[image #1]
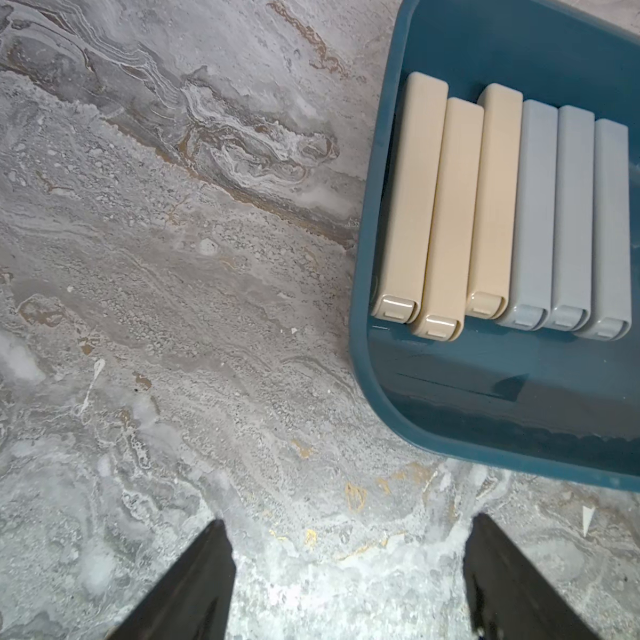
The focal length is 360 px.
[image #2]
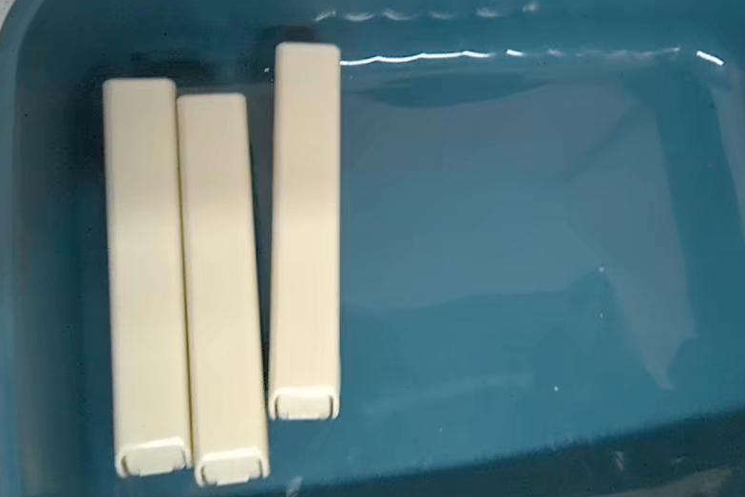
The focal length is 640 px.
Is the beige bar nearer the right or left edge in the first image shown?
Right
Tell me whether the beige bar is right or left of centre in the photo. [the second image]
Left
